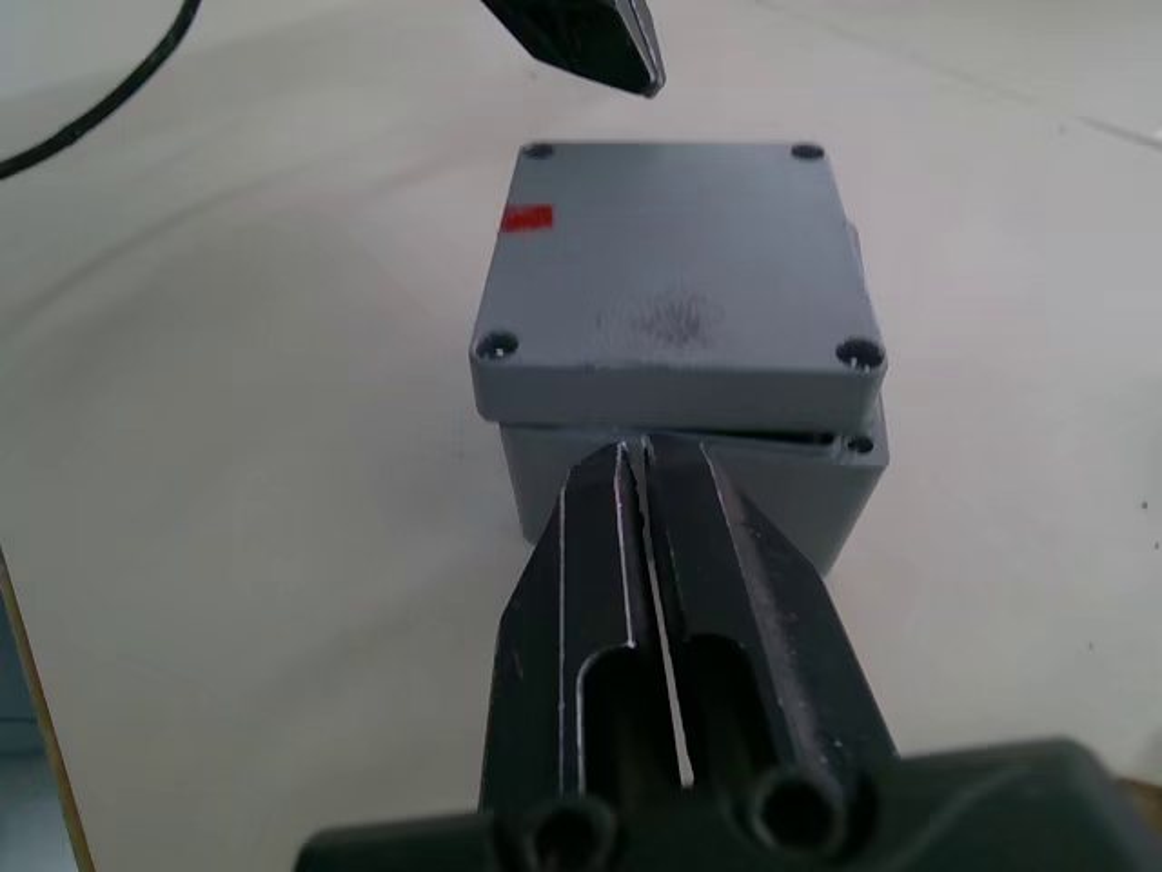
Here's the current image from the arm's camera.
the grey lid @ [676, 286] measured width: 6 centimetres
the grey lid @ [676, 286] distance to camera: 12 centimetres
